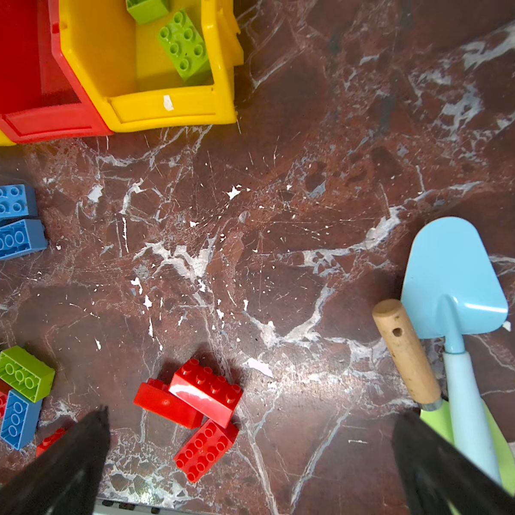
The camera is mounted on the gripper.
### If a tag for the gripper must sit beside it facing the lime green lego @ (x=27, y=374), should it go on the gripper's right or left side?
Left

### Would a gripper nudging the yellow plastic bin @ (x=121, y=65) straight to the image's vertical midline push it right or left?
Right

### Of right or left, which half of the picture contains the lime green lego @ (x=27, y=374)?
Left

